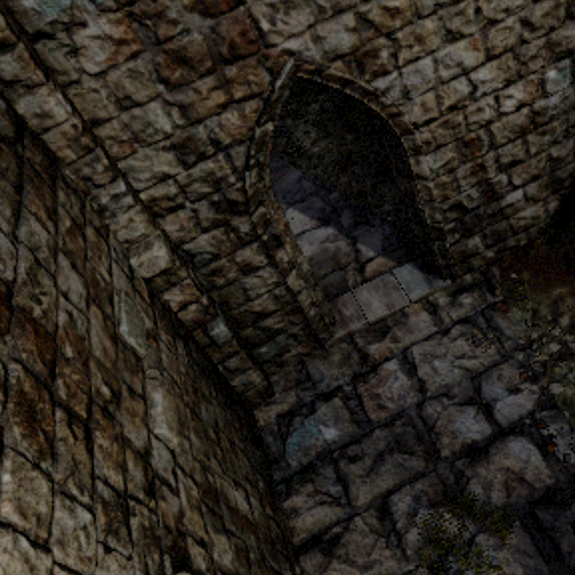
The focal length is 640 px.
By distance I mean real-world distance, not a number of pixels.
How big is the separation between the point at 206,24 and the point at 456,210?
4.02 meters

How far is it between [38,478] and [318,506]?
187 inches

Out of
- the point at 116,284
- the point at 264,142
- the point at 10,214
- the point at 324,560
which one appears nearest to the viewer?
the point at 10,214

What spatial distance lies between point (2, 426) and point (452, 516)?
5197 mm

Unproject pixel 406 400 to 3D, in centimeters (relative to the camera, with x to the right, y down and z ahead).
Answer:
(158, 144, 823)

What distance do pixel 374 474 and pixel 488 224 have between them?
3.57 metres

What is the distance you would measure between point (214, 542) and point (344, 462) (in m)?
2.74

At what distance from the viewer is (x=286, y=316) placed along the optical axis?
8.51 meters

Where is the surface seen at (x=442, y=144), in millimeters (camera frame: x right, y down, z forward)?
(1865, -1705, 7309)

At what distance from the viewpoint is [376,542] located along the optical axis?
7.37 metres

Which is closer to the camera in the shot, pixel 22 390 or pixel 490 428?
pixel 22 390

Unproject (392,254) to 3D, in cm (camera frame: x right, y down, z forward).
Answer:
(168, -53, 984)

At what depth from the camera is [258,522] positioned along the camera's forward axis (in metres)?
6.96

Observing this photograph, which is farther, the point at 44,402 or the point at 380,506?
the point at 380,506

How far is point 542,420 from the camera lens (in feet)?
24.2

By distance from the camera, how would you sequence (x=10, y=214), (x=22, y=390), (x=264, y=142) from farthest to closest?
(x=264, y=142), (x=10, y=214), (x=22, y=390)

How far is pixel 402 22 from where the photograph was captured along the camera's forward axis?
6.05 meters

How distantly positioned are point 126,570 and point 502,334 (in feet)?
18.5

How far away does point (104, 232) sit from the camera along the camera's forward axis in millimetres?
6370

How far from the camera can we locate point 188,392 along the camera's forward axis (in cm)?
678

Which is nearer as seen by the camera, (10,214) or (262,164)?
(10,214)

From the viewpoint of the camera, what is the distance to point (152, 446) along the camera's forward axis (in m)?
5.35

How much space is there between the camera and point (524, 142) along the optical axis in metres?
7.58
